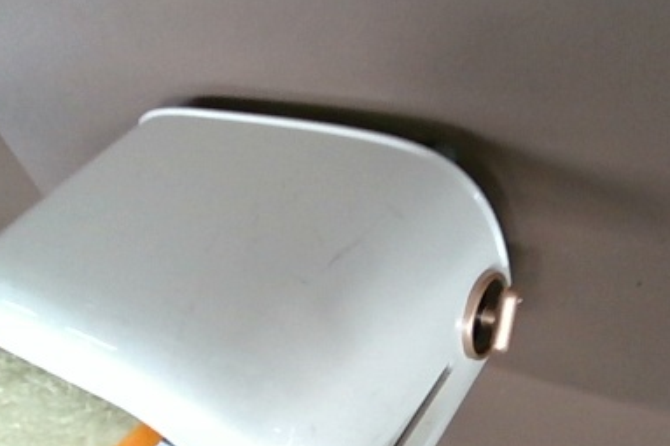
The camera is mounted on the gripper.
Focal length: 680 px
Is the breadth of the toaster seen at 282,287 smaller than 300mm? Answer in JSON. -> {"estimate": true}
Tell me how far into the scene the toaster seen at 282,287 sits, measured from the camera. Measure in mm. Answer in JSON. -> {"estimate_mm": 239}
